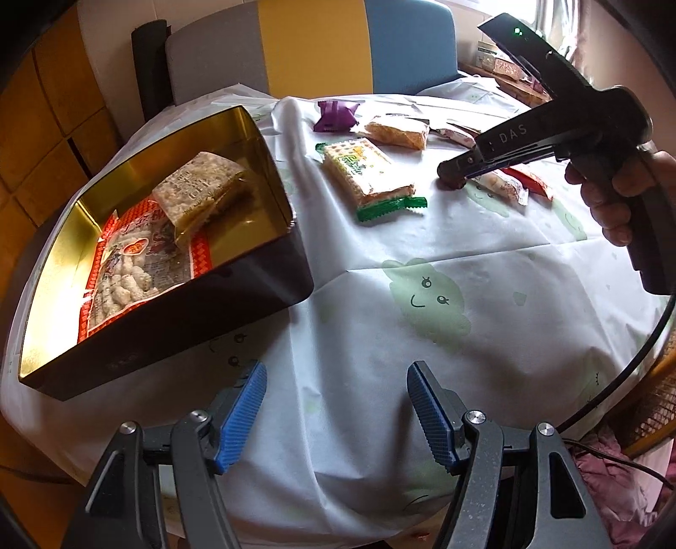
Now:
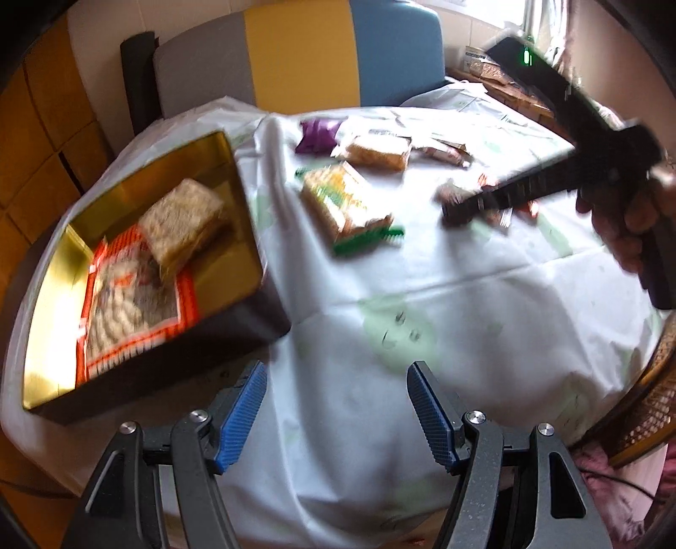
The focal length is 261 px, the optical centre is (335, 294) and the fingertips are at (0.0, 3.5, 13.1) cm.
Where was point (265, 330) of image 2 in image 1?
[286, 289]
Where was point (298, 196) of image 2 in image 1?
[319, 166]
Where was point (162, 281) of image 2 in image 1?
[176, 244]
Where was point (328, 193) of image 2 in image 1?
[350, 162]
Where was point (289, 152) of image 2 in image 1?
[307, 129]
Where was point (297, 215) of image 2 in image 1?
[318, 184]
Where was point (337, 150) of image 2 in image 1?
[356, 128]
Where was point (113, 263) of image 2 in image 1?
[124, 234]
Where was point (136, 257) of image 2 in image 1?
[148, 226]
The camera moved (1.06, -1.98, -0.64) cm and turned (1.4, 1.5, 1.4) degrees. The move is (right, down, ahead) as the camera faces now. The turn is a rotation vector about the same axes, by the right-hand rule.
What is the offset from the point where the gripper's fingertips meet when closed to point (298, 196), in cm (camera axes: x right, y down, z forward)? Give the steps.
Same point in image 1: (319, 166)
Lens distortion: too large to triangulate
Depth by eye: about 22.1 cm
Right of the camera: about -3.3 cm
Down from the camera: about -8.9 cm
From the fingertips = (right, down, depth) - fingertips = (-3.3, -8.9, 22.1) - (0.0, 3.5, 13.1) = (-3.3, -12.4, 9.0) cm
Between the fingers? no
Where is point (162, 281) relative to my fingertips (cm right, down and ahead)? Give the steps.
Same point in image 1: (176, 244)
Lens distortion: too large to triangulate
Depth by eye: about 17.6 cm
Right of the camera: about -13.9 cm
Down from the camera: about -1.1 cm
From the fingertips = (right, down, depth) - fingertips = (-13.9, -1.1, 17.6) - (0.0, 3.5, 13.1) = (-13.9, -4.6, 4.5) cm
Between the fingers? no
